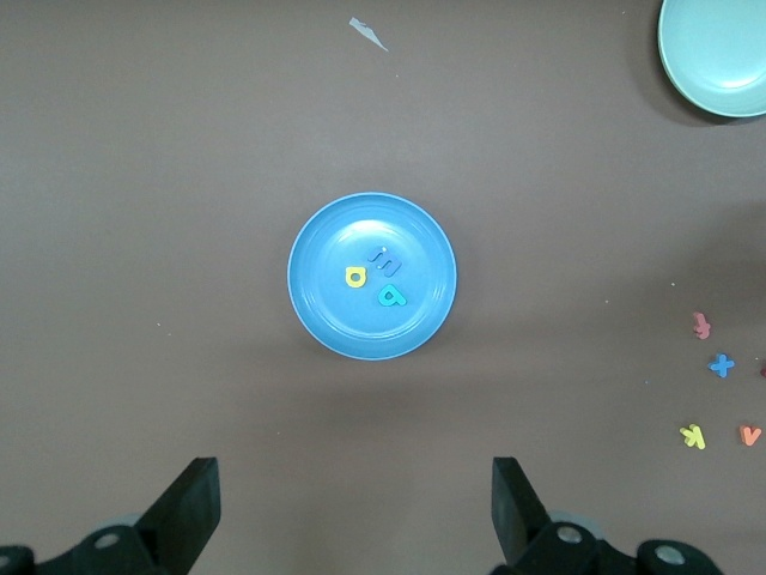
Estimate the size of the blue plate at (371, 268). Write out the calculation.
Actual size: about 19.7 cm
Edges: (312, 216), (432, 335)
Size in the image = sqrt((432 - 312)^2 + (335 - 216)^2) = 169 px
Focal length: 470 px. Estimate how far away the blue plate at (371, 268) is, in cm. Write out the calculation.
Distance from the camera = focal length * actual size / size in the image = 470 * 19.7 / 169 = 54.8 cm
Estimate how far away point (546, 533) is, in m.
0.107
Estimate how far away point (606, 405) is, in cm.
58.7
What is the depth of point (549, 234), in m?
0.559
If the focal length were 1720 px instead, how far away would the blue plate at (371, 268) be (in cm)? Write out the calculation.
Distance from the camera = focal length * actual size / size in the image = 1720 * 19.7 / 169 = 200.5 cm
